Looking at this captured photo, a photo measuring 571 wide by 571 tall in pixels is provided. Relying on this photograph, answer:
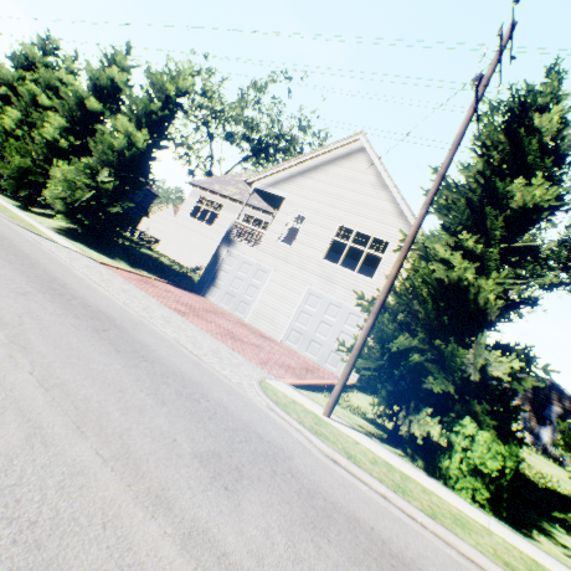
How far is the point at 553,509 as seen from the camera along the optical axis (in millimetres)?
12776

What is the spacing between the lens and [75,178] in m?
19.7

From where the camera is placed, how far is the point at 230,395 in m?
7.43

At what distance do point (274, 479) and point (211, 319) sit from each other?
11660 millimetres

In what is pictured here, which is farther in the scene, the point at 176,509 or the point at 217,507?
the point at 217,507

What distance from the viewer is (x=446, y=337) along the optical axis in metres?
10.9

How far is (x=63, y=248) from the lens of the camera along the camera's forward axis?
14.9m

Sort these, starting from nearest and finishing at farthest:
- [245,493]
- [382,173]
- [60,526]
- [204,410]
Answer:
[60,526], [245,493], [204,410], [382,173]

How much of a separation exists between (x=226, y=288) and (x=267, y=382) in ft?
38.4

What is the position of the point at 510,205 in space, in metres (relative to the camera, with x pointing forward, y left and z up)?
(10.28, -6.07, 2.17)

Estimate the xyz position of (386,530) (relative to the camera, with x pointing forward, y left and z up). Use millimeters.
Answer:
(5249, -1267, -2999)

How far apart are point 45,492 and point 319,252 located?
1698 cm

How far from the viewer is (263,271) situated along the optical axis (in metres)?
20.4

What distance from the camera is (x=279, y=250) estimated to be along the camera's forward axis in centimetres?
2027

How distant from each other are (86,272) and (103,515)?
35.2ft

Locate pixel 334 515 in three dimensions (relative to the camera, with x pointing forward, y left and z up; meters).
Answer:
(4.85, -0.57, -2.60)

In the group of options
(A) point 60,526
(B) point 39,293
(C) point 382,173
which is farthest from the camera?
(C) point 382,173

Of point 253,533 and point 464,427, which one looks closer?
point 253,533

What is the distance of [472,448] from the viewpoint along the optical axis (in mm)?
8748

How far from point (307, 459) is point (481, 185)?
8.63 m

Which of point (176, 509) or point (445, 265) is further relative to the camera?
point (445, 265)

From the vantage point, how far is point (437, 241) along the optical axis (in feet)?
35.5

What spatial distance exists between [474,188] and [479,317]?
361 centimetres
